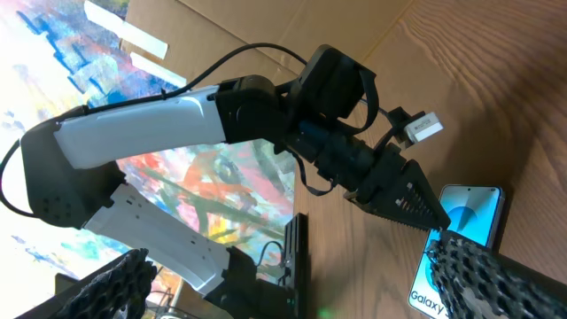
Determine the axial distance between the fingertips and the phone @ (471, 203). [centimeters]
18.3 cm

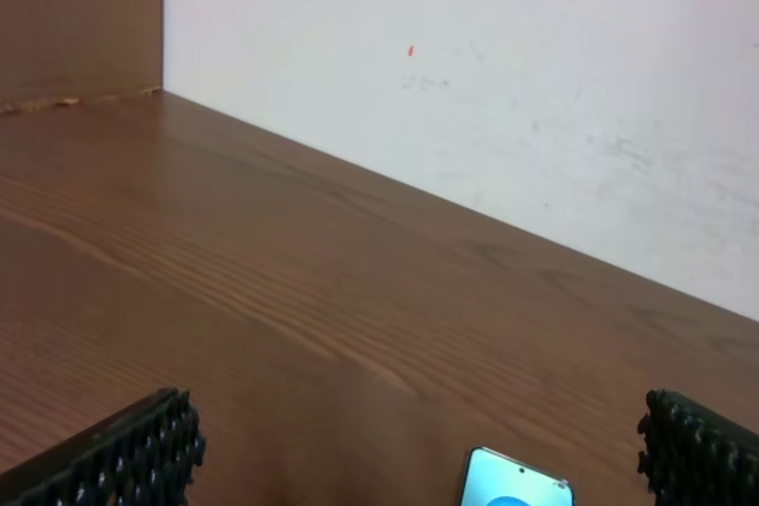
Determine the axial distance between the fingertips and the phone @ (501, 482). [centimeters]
11.4 cm

